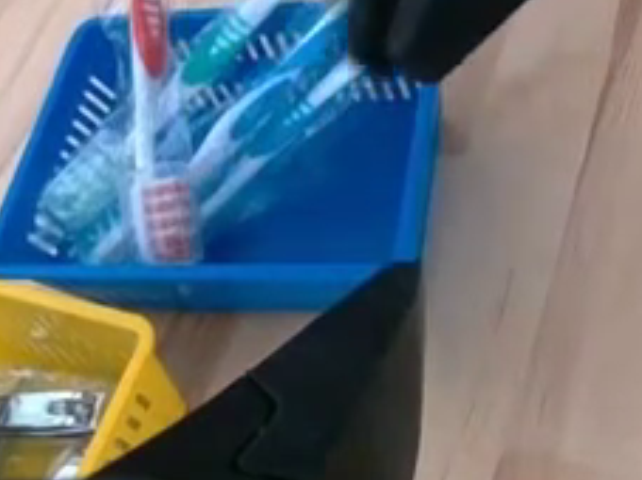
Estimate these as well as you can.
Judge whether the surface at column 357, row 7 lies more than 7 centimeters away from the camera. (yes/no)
yes
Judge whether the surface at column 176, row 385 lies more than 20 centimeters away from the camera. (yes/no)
yes
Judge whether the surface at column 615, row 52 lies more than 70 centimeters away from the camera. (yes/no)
no
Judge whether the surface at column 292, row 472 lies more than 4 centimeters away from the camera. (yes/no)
yes
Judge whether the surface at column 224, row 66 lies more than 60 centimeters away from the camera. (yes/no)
no
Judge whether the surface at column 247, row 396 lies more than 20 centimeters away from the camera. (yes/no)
no
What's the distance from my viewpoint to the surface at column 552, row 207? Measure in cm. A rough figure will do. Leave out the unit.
33
